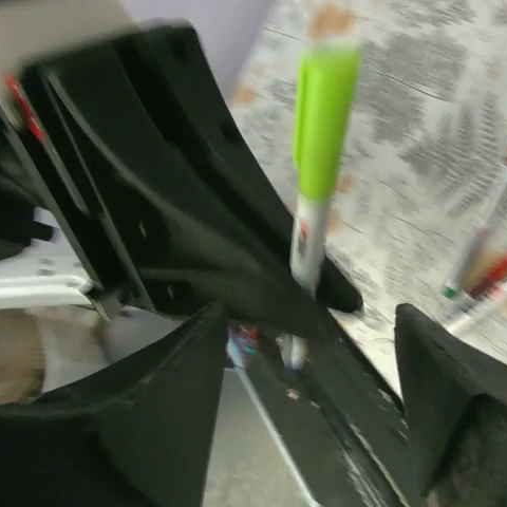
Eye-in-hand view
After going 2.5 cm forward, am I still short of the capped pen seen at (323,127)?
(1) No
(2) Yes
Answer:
1
